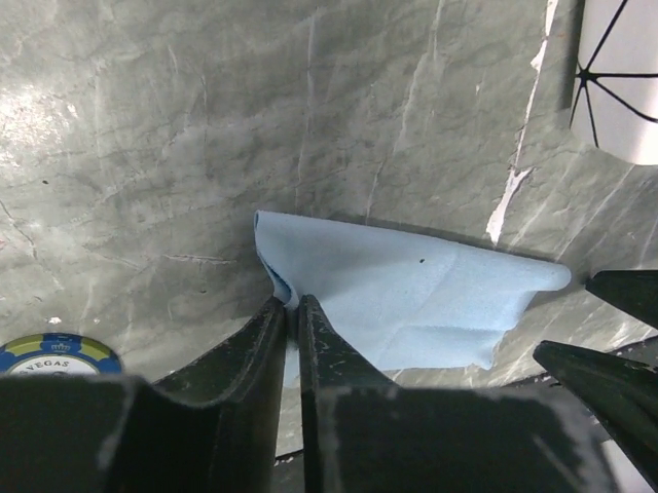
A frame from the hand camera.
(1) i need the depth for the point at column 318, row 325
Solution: ~11.1 cm.
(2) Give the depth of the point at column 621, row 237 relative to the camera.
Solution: ~19.2 cm.
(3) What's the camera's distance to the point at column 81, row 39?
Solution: ~8.8 cm.
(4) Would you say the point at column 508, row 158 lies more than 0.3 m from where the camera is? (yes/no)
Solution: No.
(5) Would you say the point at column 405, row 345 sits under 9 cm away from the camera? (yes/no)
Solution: No.
